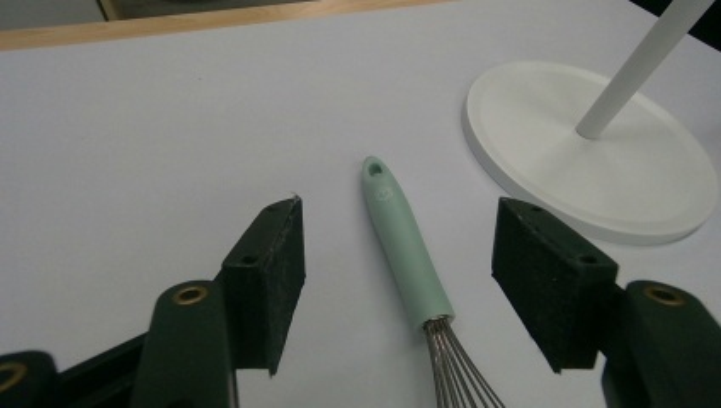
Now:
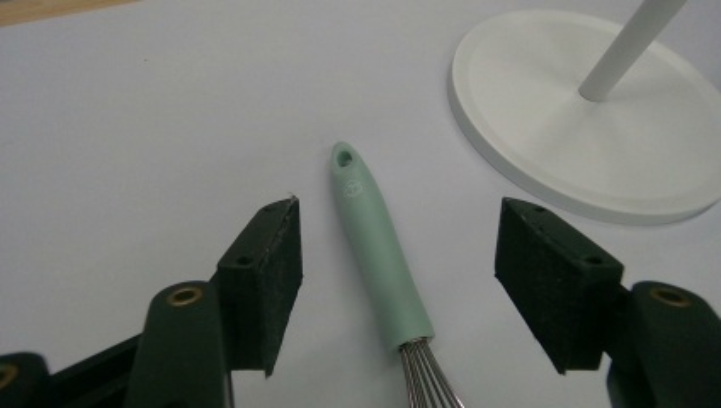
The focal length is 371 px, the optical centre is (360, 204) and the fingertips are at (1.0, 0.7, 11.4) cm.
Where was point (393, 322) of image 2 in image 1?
[417, 301]
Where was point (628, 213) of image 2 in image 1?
[621, 232]
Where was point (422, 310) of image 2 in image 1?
[442, 291]
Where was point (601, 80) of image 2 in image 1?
[594, 121]
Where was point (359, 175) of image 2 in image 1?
[388, 183]
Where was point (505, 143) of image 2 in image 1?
[513, 167]
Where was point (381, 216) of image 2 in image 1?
[408, 217]
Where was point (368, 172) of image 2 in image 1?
[395, 181]
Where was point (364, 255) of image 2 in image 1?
[393, 248]
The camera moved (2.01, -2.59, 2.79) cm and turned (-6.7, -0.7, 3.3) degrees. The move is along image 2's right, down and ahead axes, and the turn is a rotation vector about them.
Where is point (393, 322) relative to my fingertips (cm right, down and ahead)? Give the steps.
Same point in image 1: (417, 301)
Lens distortion: small
Without the rotation = (417, 301) rotated by (6.7, 0.7, -3.3) degrees = (424, 253)
Disparity in y = 253 − 322 = -69 px
Pixels from centre = 253 − 204 = 49 px
Depth = (focal length × move down − pixels from centre × move ahead) / disparity = (371 × (-2.59) − 49 × 2.79) / (-69) = (-960.89 − 136.71) / (-69) = -1097.6 / (-69) = 15.9 cm
Right of the camera = (x − centre x) × depth / focal length = (393 − 360) × 15.9 / 371 = 1.4 cm
Down from the camera = (y − centre y) × depth / focal length = (322 − 204) × 15.9 / 371 = 5.1 cm
Offset = (right, down, depth) − fingertips = (1.4, 5.1, 15.9) − (1.0, 0.7, 11.4) = (0.4, 4.4, 4.5) cm
Between the fingers? no
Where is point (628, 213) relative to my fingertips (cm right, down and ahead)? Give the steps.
Same point in image 1: (621, 232)
Lens distortion: small
Without the rotation = (621, 232) rotated by (6.7, 0.7, -3.3) degrees = (628, 173)
Disparity in y = 173 − 213 = -40 px
Pixels from centre = 173 − 204 = -31 px
Depth = (focal length × move down − pixels from centre × move ahead) / disparity = (371 × (-2.59) − (-31) × 2.79) / (-40) = (-960.89 − (-86.49)) / (-40) = -874.4 / (-40) = 21.9 cm
Right of the camera ≈ 16.0 cm
Down from the camera ≈ 0.5 cm
Offset = (right, down, depth) − fingertips = (16.0, 0.5, 21.9) − (1.0, 0.7, 11.4) = (15.0, -0.2, 10.5) cm
Between the fingers? no
